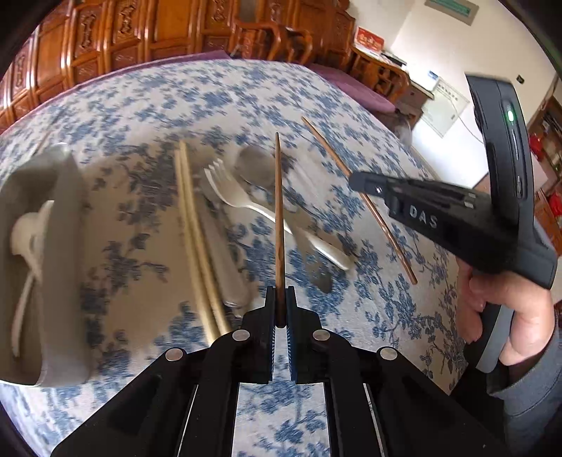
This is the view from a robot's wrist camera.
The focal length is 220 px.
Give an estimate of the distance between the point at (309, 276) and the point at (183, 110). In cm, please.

28.2

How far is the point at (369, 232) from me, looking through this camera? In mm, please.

214

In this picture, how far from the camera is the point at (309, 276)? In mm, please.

172

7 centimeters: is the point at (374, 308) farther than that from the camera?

Yes

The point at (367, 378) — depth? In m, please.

0.061

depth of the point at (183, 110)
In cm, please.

24.9

